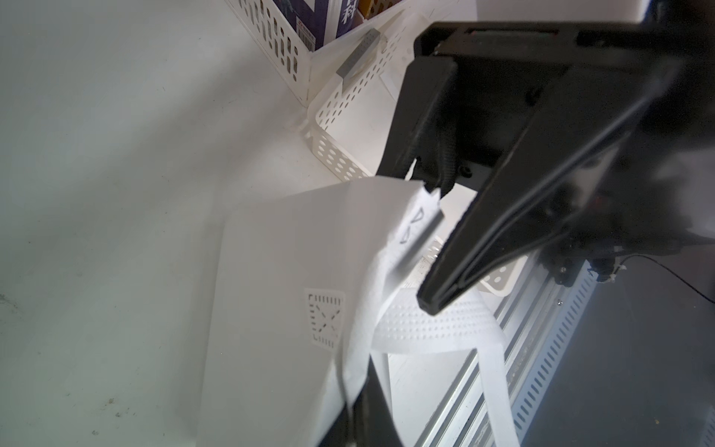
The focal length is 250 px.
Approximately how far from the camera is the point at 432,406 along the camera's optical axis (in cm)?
33.6

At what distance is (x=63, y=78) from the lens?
0.912 feet

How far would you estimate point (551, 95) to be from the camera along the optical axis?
0.077 metres

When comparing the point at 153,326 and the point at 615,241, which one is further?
the point at 615,241

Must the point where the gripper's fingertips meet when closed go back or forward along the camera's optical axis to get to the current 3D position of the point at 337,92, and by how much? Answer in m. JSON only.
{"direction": "forward", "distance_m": 0.184}

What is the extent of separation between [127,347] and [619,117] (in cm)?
39.0

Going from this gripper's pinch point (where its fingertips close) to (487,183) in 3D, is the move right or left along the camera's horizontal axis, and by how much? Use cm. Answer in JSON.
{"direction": "right", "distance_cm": 4.3}

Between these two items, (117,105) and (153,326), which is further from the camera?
(117,105)

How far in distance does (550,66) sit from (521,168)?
34 millimetres

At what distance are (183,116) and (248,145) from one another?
0.080m

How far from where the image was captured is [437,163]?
0.381ft

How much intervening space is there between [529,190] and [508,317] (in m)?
0.394

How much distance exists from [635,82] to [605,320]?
1.781ft

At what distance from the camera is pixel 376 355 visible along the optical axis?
0.281 m

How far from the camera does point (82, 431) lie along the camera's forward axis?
0.241 metres

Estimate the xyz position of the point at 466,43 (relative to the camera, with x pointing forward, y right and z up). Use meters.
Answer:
(0.098, 0.045, 0.065)

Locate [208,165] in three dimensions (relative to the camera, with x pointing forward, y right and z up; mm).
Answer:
(303, -174, 62)

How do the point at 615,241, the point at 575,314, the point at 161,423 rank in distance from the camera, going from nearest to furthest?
the point at 161,423
the point at 615,241
the point at 575,314

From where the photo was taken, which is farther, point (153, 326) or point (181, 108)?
point (181, 108)

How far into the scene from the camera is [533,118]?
78 millimetres

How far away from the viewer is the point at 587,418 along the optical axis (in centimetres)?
39.4

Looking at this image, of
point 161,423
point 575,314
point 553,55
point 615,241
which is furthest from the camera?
point 575,314

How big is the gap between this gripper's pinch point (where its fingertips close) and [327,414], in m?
0.032

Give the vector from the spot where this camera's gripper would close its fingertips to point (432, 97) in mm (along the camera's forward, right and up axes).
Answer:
(1, 31, 95)

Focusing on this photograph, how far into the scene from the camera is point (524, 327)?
0.388 metres

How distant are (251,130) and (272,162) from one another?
0.047m

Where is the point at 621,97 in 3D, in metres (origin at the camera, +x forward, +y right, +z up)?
(0.068, 0.073, 0.031)
